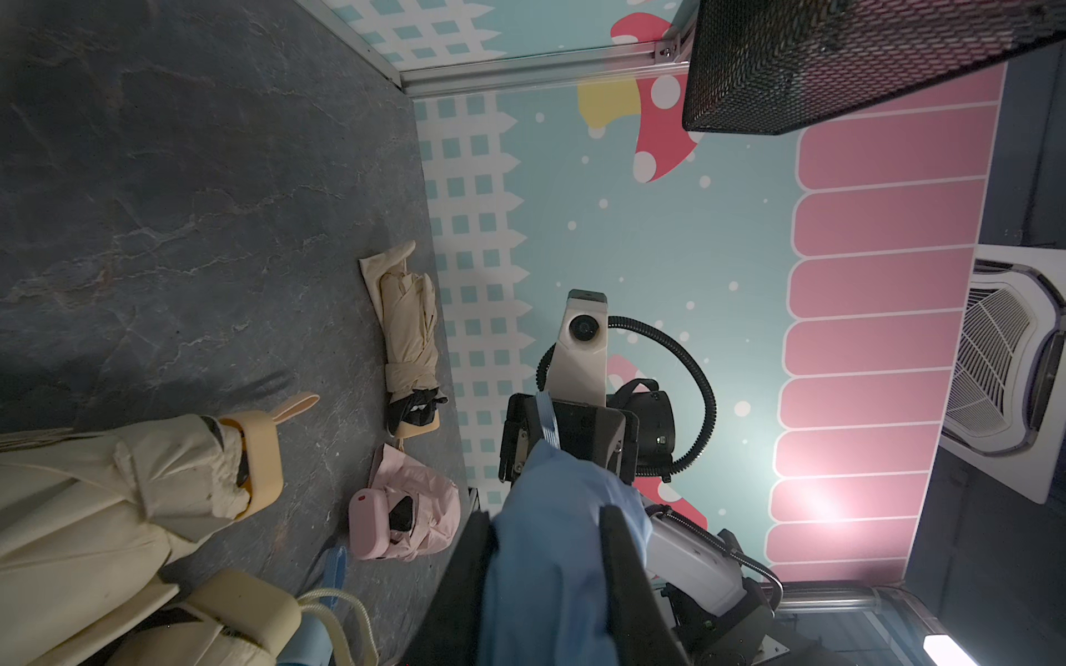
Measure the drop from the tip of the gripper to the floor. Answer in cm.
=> 19.9
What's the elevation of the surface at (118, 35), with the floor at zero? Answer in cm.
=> 0.0
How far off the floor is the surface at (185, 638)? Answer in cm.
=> 4.4
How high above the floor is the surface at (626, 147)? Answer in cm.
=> 33.4
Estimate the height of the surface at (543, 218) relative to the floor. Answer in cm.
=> 18.7
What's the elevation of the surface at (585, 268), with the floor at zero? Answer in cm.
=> 25.6
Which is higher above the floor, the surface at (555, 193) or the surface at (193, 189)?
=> surface at (555, 193)
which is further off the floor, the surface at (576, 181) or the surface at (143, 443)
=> surface at (576, 181)
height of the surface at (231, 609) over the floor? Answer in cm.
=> 4.0
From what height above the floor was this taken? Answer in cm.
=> 20.8
